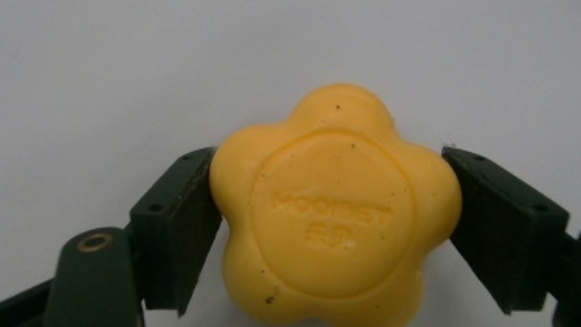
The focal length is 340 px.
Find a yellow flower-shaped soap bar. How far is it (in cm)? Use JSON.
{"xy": [336, 197], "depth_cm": 7.1}
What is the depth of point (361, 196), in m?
0.071
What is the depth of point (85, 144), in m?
0.134
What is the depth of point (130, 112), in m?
0.141
